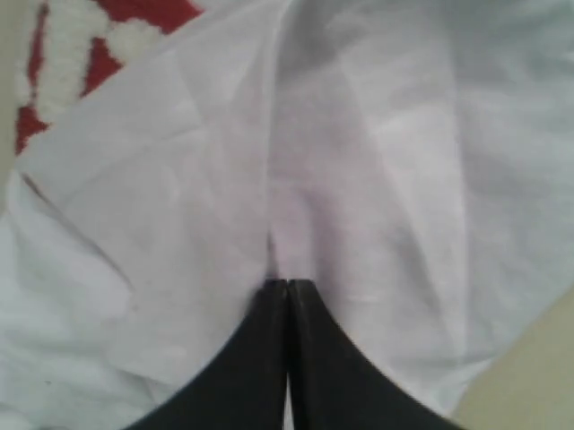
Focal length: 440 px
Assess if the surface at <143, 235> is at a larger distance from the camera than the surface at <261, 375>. Yes.
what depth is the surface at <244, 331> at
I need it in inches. 3
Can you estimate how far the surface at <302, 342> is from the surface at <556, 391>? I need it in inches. 5
